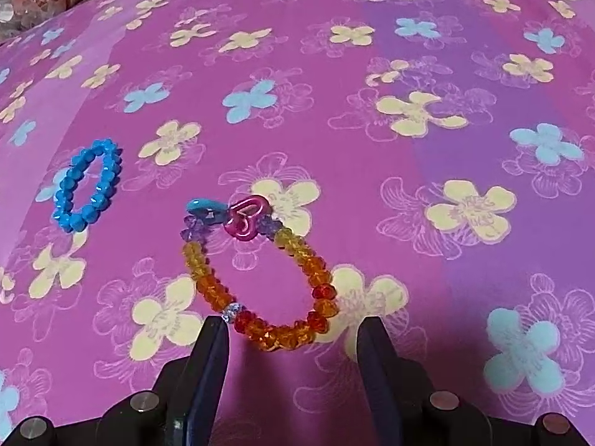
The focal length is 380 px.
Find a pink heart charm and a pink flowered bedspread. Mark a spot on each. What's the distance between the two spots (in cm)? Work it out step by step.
Pink heart charm: pixel (243, 214), depth ≈ 18.3 cm
Pink flowered bedspread: pixel (516, 169), depth ≈ 17.2 cm
Offset in the image plane ≈ 14.3 cm
Depth offset = 18.3 - 17.2 = 1.1 cm
Distance = √(offset in the image plane² + depth offset²) = √(14.3² + 1.1²) = 14.3 cm
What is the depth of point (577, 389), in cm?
10.9
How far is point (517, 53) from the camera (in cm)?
23.1
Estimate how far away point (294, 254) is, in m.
0.170
